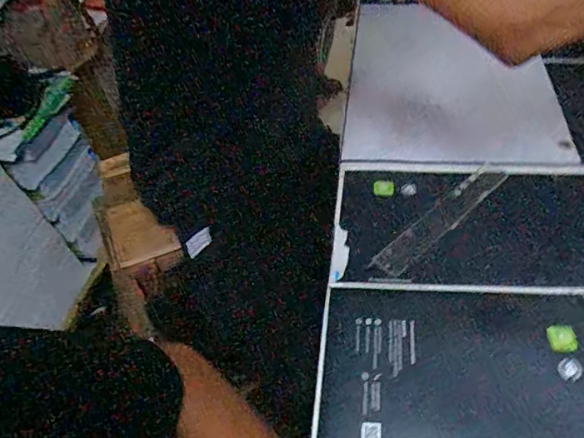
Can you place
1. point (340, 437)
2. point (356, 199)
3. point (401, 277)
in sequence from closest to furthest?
1. point (340, 437)
2. point (401, 277)
3. point (356, 199)

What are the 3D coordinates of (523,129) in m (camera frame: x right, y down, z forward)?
(0.390, -0.150, 0.764)

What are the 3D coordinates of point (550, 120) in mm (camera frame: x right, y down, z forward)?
(424, -162, 742)

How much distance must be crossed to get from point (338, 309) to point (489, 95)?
0.475 meters

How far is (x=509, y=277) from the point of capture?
0.503 metres

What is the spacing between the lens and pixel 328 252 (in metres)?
0.551

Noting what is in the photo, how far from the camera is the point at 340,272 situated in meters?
0.534

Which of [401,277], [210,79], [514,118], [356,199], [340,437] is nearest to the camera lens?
[210,79]

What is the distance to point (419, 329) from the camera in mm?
473

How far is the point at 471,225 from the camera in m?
0.552

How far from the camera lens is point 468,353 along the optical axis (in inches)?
17.69

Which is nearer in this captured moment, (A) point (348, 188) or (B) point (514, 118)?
(A) point (348, 188)

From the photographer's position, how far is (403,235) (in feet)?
1.837

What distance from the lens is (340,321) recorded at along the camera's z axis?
49.2cm

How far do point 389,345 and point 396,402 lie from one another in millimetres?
57

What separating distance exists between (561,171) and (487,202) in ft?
0.399

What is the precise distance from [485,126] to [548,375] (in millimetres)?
476

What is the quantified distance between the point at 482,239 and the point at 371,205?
0.143 m

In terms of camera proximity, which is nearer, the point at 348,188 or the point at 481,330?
the point at 481,330

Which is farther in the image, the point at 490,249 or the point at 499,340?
the point at 490,249

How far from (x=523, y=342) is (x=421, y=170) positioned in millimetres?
269

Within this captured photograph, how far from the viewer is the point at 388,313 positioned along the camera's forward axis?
0.489 m

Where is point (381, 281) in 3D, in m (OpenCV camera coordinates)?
(0.101, 0.070, 0.521)
